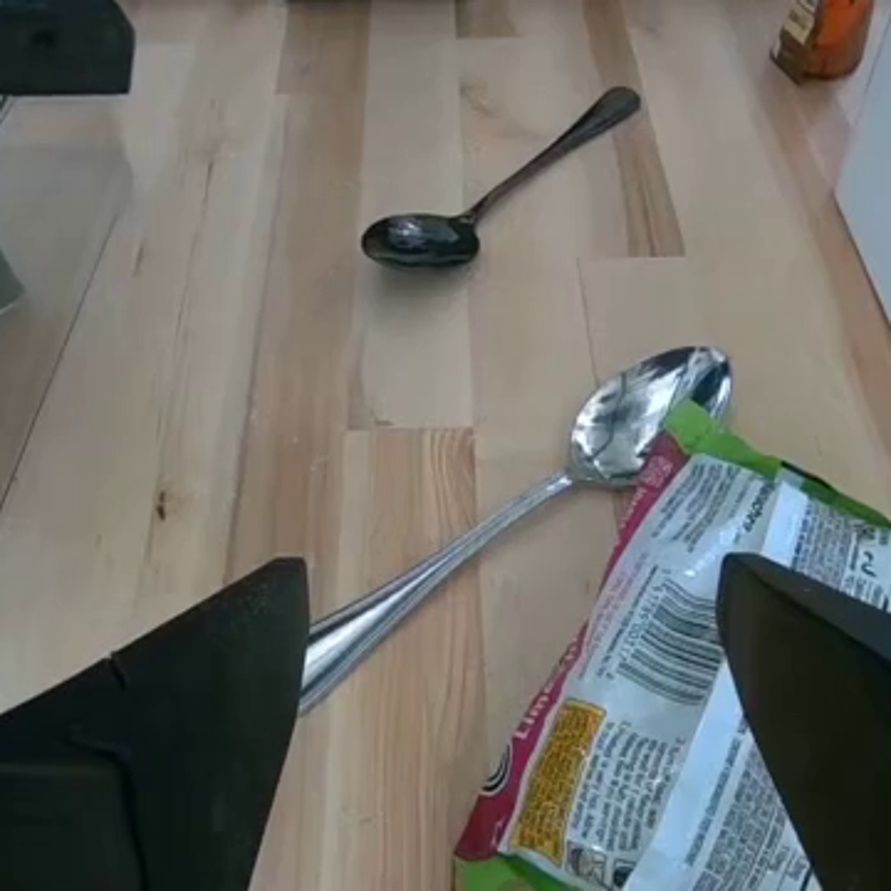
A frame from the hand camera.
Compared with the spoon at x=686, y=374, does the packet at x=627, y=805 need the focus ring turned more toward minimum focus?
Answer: yes
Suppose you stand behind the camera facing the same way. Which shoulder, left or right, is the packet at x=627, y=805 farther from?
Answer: left
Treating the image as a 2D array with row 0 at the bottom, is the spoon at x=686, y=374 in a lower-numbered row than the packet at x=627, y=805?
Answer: no
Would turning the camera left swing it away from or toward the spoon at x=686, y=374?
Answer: away from
